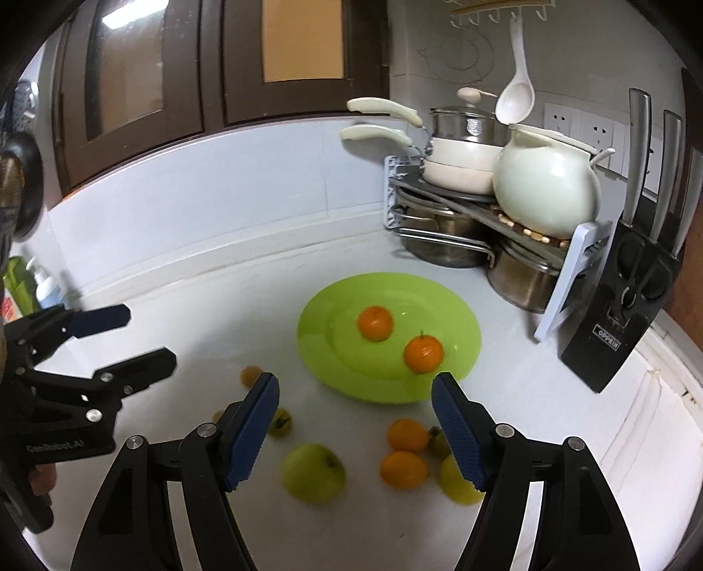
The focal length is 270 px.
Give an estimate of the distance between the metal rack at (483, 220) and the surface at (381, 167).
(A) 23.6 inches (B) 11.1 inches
(B)
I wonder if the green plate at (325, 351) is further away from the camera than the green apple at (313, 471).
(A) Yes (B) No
(A)
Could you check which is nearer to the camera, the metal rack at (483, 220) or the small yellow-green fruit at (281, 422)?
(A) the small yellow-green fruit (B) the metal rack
(A)
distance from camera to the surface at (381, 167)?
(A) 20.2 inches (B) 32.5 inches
(A)
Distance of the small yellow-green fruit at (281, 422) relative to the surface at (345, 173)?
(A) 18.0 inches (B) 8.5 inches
(A)
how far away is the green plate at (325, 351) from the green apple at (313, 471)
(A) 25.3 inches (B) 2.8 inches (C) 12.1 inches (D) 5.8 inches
(D)
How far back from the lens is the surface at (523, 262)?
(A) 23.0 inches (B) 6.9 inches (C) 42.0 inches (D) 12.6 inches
(D)
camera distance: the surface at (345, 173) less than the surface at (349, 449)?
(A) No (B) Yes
(A)
